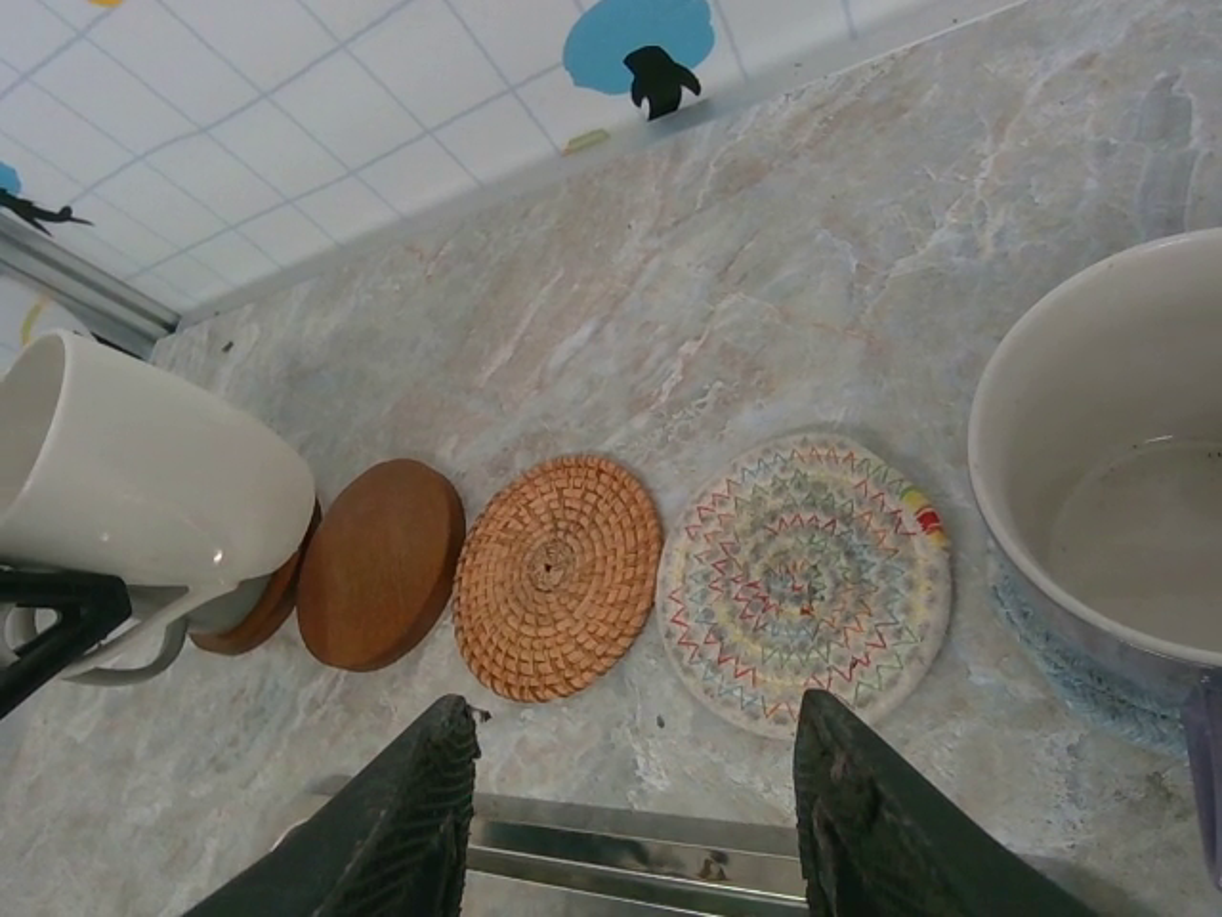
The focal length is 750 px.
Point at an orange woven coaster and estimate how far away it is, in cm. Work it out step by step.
Position in the image: (558, 564)
Edge pixels: (557, 459), (557, 696)
Apparent size = 696 − 459 = 237 px
True size ≈ 10.5 cm
Distance from the camera = focal length × true size ÷ apparent size = 750 × 10.5 ÷ 237 = 33.2 cm
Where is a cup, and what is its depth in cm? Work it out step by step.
Position in the image: (138, 478)
Edge pixels: (56, 331), (202, 604)
Apparent size = √((202 − 56)² + (604 − 331)²) = 310 px
True size ≈ 11.0 cm
Distance from the camera = focal length × true size ÷ apparent size = 750 × 11.0 ÷ 310 = 26.6 cm
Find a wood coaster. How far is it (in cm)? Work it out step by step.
Position in the image: (375, 583)
Edge pixels: (353, 669), (406, 460)
Apparent size = √((406 − 353)² + (669 − 460)²) = 216 px
True size ≈ 10.7 cm
Distance from the camera = focal length × true size ÷ apparent size = 750 × 10.7 ÷ 216 = 37.2 cm
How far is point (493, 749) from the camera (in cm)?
30.3
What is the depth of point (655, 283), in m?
0.364
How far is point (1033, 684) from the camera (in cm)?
21.3
